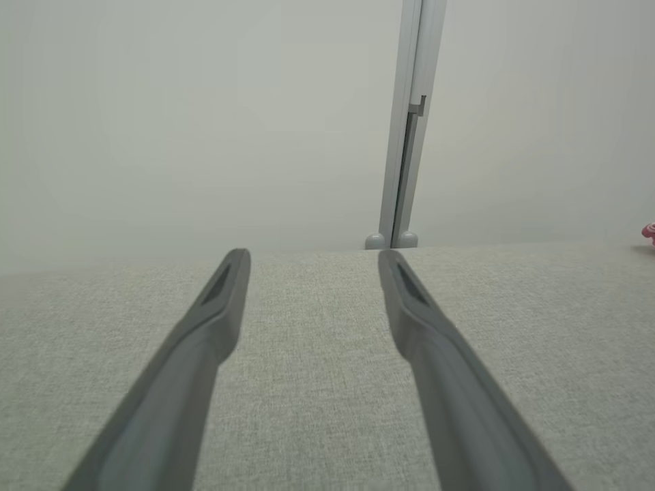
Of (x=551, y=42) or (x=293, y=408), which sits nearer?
(x=293, y=408)

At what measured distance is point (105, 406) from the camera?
192 millimetres

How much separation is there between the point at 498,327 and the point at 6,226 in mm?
802

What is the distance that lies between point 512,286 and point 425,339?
0.907 feet

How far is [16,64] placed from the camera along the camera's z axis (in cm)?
46.7

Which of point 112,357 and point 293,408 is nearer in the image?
point 293,408

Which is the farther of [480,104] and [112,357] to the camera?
[480,104]

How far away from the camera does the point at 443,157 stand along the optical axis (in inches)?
24.57

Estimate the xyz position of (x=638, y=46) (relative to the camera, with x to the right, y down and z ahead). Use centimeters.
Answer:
(55.4, -35.5, 55.8)

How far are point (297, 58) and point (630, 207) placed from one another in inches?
30.86

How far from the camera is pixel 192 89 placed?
0.516 metres

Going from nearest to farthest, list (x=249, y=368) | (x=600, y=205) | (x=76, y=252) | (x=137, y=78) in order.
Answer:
(x=249, y=368) → (x=137, y=78) → (x=76, y=252) → (x=600, y=205)

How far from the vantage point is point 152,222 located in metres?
0.616

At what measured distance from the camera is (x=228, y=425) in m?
0.183

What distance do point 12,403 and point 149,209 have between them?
462 mm

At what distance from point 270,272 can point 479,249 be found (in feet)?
0.769

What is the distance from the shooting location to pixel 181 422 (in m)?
0.062

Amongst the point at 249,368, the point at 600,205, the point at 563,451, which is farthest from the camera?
the point at 600,205

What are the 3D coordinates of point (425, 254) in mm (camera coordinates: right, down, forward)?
(107, 10, 369)

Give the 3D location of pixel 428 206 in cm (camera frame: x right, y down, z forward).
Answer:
(20.2, -7.9, 67.4)

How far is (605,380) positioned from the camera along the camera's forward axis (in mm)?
208

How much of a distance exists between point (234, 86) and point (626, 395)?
0.575 meters

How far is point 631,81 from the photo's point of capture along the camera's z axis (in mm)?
589
